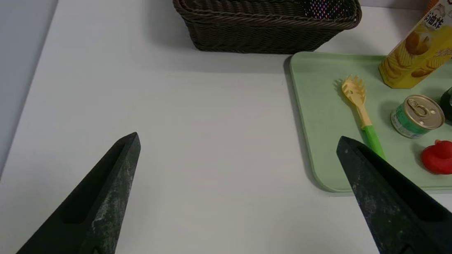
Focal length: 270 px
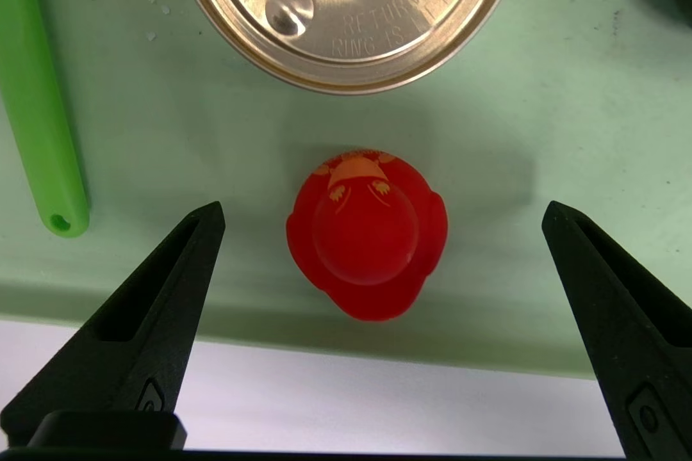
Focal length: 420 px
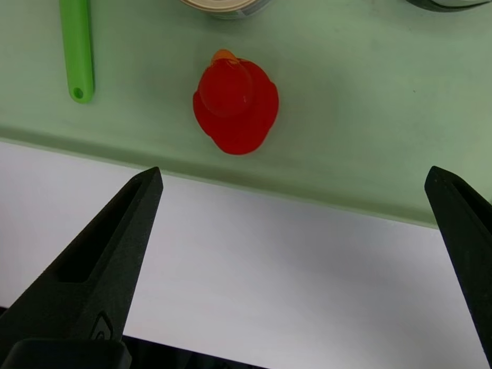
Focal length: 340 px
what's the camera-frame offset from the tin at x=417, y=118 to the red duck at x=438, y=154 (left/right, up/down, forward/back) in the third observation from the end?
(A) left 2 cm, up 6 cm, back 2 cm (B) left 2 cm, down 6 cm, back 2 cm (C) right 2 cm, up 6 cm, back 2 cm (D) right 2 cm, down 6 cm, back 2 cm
(D) right 2 cm, down 6 cm, back 2 cm
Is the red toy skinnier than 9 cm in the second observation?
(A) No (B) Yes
(B) Yes
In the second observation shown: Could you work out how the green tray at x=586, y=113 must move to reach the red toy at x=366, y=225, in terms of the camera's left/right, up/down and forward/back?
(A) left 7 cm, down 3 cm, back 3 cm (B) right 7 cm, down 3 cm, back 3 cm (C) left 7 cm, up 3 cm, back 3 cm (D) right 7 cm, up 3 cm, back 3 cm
(A) left 7 cm, down 3 cm, back 3 cm
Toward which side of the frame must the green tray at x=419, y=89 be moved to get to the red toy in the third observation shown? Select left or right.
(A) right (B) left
(B) left
